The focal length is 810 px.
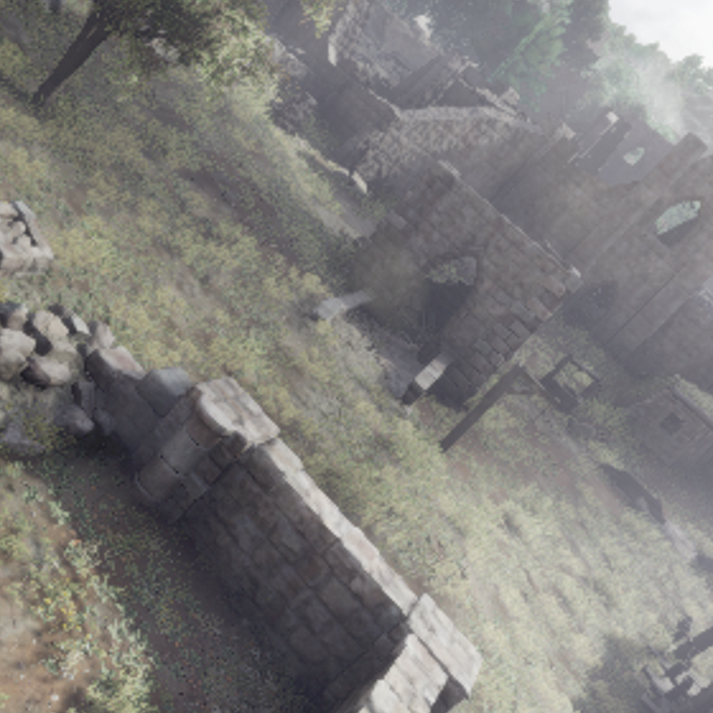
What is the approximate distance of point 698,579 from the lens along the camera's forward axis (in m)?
31.5

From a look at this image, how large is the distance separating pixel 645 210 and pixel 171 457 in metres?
37.6

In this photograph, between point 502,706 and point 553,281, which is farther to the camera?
point 553,281

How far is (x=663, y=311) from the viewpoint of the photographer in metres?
44.8

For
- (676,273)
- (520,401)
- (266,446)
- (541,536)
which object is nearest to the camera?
(266,446)

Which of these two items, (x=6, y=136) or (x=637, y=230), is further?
(x=637, y=230)

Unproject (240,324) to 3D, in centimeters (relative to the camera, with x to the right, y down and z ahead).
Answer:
(-285, -79, 1950)

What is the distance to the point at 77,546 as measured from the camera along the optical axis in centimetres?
1113

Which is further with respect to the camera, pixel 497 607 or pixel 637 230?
pixel 637 230

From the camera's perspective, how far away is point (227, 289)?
65.7 ft

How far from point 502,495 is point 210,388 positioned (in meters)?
14.6

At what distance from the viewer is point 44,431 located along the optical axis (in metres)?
11.9

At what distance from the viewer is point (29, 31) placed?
22530 millimetres

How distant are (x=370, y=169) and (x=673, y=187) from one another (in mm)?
16296

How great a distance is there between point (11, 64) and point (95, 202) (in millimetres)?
4605

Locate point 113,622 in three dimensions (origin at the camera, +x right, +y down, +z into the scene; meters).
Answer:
(-3.29, 3.56, 10.79)

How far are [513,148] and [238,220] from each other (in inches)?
980

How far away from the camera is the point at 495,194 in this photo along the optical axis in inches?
1802

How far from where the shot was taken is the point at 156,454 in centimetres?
1279

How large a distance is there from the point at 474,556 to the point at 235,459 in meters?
8.28

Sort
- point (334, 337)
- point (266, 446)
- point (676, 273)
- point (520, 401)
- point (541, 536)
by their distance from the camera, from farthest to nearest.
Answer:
point (676, 273) → point (520, 401) → point (541, 536) → point (334, 337) → point (266, 446)

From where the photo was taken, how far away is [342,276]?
2619cm

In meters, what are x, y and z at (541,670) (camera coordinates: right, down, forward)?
(3.76, 6.49, 17.49)
